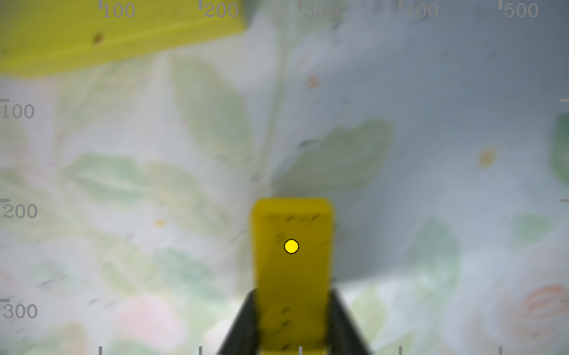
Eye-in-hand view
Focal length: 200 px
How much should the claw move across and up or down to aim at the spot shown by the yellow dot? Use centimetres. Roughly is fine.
right 0 cm; up 3 cm

